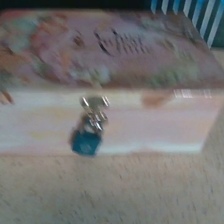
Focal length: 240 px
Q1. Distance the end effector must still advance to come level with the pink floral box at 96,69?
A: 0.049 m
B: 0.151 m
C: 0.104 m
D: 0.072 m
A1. B

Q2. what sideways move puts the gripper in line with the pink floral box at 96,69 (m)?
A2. left by 0.015 m

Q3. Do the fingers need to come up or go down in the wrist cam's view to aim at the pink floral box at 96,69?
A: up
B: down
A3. A

